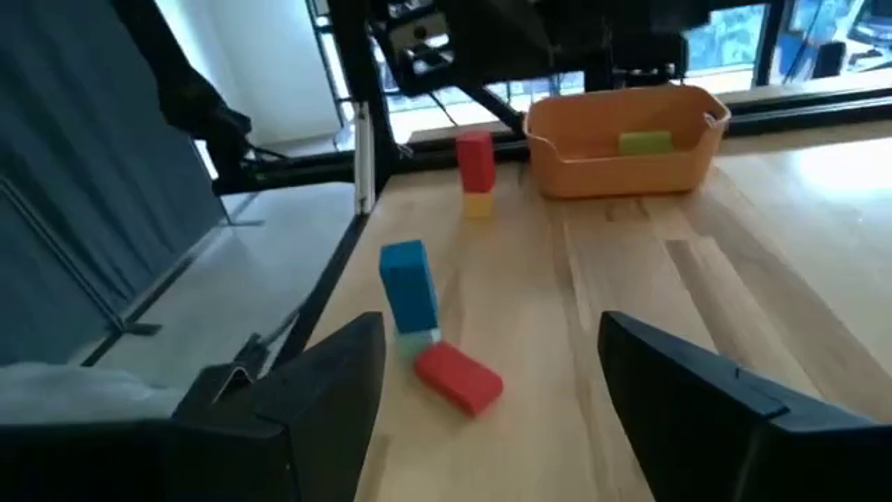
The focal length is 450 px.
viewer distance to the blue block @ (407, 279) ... 304 mm
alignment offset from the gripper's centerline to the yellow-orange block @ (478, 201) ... 15 mm to the right, 70 mm down
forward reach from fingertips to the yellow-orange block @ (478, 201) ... 396 mm
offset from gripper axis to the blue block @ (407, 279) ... 42 mm to the left, 69 mm down
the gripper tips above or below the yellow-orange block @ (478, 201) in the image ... below
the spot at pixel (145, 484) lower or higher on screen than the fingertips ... lower
